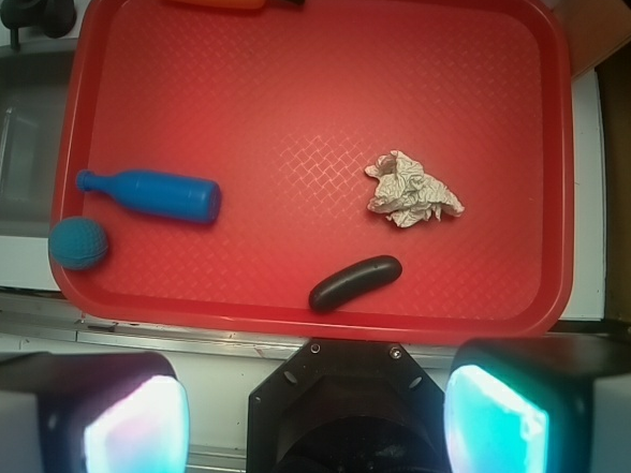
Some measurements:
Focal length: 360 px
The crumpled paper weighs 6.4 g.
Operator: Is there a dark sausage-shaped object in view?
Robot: Yes, there is.
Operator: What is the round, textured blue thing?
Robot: It is a small blue ball.
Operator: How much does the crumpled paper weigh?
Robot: 6.4 g
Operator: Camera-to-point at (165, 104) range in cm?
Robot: 29.0 cm
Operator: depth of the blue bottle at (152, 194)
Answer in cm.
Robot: 25.3 cm
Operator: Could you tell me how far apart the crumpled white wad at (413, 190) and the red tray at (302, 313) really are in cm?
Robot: 12.7 cm
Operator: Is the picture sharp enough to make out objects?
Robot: Yes, the objects are reasonably clear.
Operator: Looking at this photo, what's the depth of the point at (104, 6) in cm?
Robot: 28.9 cm
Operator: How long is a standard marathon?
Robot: A marathon is about 42.2 kilometres long.
